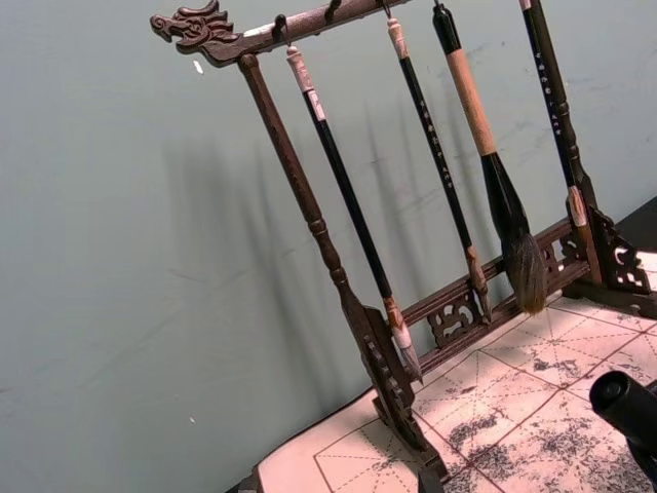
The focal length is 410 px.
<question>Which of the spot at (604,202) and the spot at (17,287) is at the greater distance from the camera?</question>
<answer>the spot at (604,202)</answer>
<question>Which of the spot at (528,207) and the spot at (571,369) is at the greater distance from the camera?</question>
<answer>the spot at (528,207)</answer>
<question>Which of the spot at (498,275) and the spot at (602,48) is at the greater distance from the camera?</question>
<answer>the spot at (602,48)</answer>
